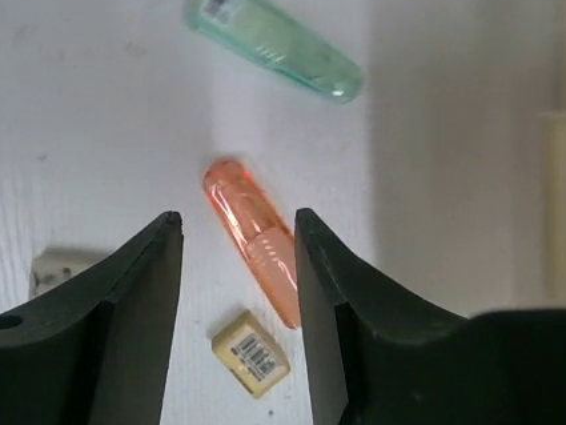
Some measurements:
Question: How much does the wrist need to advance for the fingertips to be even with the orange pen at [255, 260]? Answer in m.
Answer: ~0.038 m

